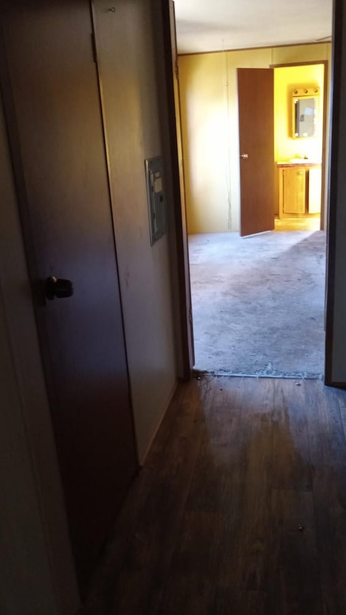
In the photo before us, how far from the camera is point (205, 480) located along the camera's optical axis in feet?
6.99

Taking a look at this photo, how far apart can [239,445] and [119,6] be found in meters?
1.92

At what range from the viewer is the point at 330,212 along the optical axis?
2.54 meters

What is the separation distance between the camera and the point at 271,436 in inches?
94.4

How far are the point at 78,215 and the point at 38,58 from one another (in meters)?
0.45

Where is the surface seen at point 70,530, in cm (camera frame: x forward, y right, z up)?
(152, -30, -66)

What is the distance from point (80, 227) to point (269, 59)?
5.80m

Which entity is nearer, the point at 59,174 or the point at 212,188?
the point at 59,174

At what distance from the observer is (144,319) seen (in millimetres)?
2295

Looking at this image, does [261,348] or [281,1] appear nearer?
[261,348]

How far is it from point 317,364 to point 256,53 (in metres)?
4.83

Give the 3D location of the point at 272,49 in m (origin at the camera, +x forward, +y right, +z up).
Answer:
(6.31, 1.25, 3.24)

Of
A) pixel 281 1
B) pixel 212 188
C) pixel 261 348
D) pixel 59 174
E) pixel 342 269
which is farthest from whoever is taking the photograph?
pixel 212 188

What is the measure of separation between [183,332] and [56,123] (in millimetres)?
1670

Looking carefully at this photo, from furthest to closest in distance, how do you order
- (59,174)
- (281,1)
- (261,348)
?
(281,1) > (261,348) > (59,174)

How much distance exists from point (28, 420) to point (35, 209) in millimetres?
530

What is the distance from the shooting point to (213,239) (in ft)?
21.4

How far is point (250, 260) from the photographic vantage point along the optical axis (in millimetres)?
5423

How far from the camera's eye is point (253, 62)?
20.9ft

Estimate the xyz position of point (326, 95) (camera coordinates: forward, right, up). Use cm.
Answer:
(593, 182, 250)

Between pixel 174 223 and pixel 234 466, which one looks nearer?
pixel 234 466

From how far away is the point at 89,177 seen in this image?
1.64 metres

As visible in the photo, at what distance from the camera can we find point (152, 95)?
2.43 meters
